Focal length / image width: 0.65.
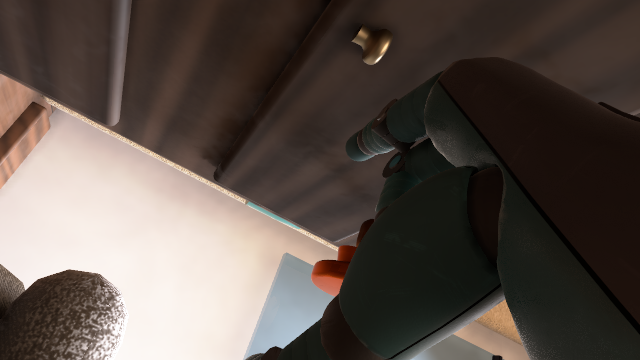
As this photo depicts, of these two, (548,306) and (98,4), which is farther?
(98,4)

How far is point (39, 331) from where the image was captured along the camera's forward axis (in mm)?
501

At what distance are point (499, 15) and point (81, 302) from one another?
563 mm

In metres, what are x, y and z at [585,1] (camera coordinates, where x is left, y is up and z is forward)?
(-0.116, 0.078, 0.183)

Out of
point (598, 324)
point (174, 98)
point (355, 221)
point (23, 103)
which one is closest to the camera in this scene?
point (598, 324)

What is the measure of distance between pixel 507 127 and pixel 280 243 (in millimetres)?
1436

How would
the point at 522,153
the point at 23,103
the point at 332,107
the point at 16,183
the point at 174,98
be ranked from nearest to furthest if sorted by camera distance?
the point at 522,153 → the point at 332,107 → the point at 174,98 → the point at 23,103 → the point at 16,183

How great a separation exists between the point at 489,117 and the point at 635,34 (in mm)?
153

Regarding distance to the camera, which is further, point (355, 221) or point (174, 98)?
point (355, 221)

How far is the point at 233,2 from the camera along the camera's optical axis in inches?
10.51

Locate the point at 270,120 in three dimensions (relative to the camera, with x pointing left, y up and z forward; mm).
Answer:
(39, 47, 333)

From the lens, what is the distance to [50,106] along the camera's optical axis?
1.251m

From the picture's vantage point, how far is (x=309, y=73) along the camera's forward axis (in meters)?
0.275

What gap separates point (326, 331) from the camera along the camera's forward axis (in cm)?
10.3

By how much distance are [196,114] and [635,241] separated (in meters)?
0.380

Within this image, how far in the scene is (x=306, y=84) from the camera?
0.285m

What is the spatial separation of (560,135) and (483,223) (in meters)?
0.020

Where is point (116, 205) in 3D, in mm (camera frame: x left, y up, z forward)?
(626, -78, 1287)

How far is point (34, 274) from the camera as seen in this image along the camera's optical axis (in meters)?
1.137

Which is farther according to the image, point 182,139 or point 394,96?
point 182,139

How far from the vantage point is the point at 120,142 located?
135.5 cm

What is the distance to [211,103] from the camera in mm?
370

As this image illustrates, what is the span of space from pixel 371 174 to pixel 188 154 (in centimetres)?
22.4
